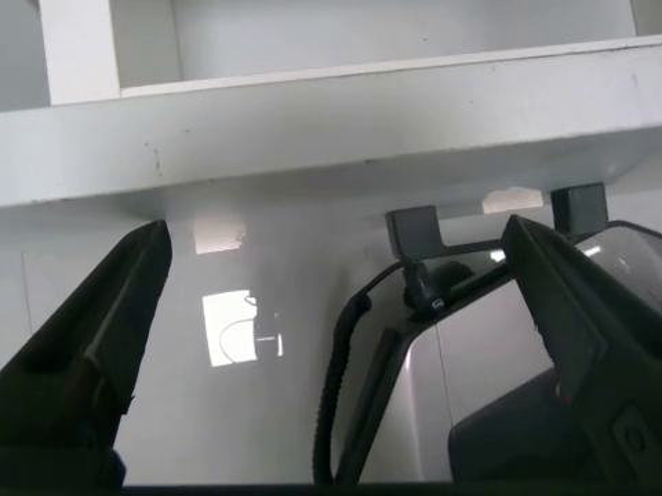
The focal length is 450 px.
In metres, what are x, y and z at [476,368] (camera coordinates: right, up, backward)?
(0.116, -0.098, -0.367)

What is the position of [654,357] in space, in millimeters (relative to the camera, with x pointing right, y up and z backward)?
(61, -21, -86)

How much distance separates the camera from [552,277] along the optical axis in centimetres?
10.5

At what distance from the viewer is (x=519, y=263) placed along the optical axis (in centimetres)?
12.4

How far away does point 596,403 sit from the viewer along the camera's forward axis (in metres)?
0.090

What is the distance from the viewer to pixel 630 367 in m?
0.081

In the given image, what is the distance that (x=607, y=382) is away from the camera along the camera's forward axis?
0.283 feet

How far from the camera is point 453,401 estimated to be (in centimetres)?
36.4

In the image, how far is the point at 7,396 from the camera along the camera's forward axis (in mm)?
70

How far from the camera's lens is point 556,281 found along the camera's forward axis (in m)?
0.104

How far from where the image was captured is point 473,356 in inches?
14.47

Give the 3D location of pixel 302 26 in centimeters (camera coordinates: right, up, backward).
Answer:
(-1.9, 14.0, -28.4)
